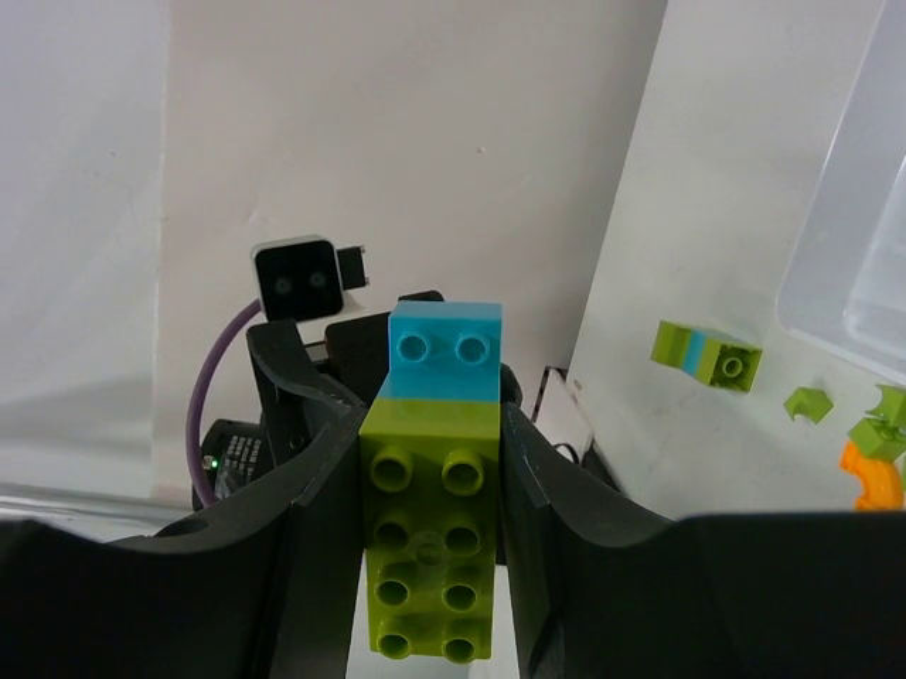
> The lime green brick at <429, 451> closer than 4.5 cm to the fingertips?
Yes
